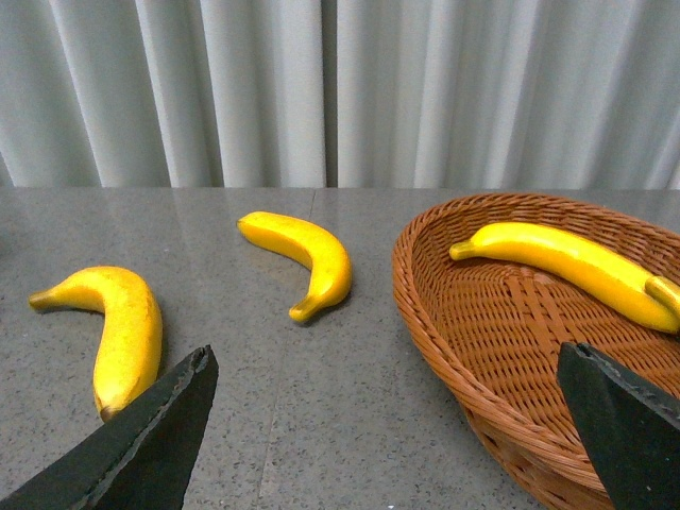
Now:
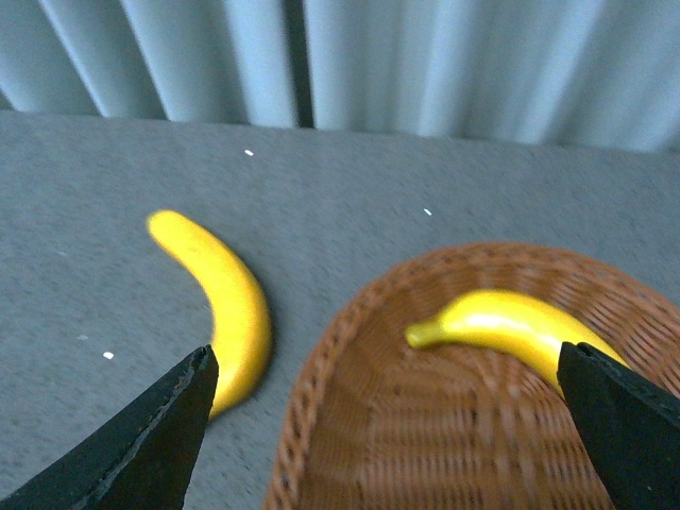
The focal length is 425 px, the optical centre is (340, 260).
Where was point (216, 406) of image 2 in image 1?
[326, 297]
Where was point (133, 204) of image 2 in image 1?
[215, 225]
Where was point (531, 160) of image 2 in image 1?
hidden
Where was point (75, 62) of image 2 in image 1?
[165, 144]
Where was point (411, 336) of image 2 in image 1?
[453, 250]
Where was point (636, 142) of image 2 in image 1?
[563, 187]
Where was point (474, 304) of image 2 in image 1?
[492, 228]
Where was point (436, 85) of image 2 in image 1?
[424, 151]
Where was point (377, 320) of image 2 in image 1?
[432, 234]
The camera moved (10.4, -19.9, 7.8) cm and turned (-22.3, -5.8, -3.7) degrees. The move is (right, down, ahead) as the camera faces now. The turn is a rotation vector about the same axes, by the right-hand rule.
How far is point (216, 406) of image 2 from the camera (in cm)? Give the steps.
Match in image 1: (326, 297)
Lens distortion: small
Without the rotation = (326, 297) rotated by (22.3, 5.8, 3.7) degrees = (373, 128)
Disparity in y = 128 − 406 = -278 px
Pixels from centre = 128 − 260 = -132 px
Depth = (focal length × move down − pixels from centre × move ahead) / disparity = (425 × (-19.9) − (-132) × 7.8) / (-278) = (-8457.5 − (-1029.6)) / (-278) = -7427.9 / (-278) = 26.7 cm
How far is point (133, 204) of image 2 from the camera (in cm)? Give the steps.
Match in image 1: (215, 225)
Lens distortion: small
Without the rotation = (215, 225) rotated by (22.3, 5.8, 3.7) degrees = (257, 39)
Disparity in y = 39 − 204 = -165 px
Pixels from centre = 39 − 260 = -221 px
Depth = (focal length × move down − pixels from centre × move ahead) / disparity = (425 × (-19.9) − (-221) × 7.8) / (-165) = (-8457.5 − (-1723.8)) / (-165) = -6733.7 / (-165) = 40.8 cm
